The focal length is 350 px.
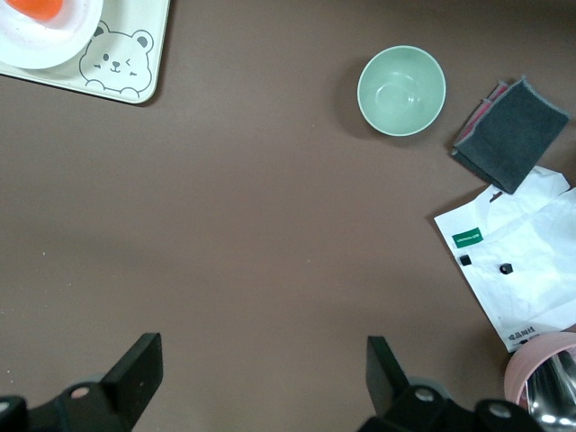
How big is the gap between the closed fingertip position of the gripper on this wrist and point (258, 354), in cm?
47.1

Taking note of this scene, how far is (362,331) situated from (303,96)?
1.293ft

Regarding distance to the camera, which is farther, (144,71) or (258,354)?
(258,354)

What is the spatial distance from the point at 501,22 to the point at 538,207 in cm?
28.4

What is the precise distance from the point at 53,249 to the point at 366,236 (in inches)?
20.65

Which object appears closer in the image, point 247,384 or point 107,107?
point 107,107

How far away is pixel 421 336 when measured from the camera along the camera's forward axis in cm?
58.1

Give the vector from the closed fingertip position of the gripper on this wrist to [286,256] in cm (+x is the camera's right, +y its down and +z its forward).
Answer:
(0.5, 0.5, 40.8)

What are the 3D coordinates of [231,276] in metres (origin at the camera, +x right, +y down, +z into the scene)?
(-0.098, 0.099, 0.581)

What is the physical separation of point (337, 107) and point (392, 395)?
48.2 cm

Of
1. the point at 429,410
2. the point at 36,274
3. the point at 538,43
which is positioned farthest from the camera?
the point at 36,274

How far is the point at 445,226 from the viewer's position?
546mm

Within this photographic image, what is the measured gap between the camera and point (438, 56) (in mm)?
520

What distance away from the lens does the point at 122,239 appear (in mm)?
578

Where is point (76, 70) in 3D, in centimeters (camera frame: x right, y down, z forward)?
(-33.6, -23.0, 54.1)

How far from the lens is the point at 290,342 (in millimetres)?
593

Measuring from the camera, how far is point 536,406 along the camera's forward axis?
1.749ft

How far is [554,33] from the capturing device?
508 mm

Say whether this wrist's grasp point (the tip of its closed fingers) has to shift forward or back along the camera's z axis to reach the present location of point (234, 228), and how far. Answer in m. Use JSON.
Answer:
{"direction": "forward", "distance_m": 0.405}

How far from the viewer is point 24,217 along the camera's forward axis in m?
0.58

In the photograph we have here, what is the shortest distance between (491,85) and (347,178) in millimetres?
257

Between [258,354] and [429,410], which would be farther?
[258,354]

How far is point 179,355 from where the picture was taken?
23.80 inches

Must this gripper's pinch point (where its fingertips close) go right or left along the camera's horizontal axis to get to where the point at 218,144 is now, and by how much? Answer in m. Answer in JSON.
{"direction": "left", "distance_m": 0.103}

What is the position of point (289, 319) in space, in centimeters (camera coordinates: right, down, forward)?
(-0.2, 17.1, 58.7)

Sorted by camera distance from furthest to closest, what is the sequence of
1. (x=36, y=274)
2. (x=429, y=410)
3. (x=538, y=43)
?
(x=36, y=274) > (x=538, y=43) > (x=429, y=410)

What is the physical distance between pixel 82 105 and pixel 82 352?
423mm
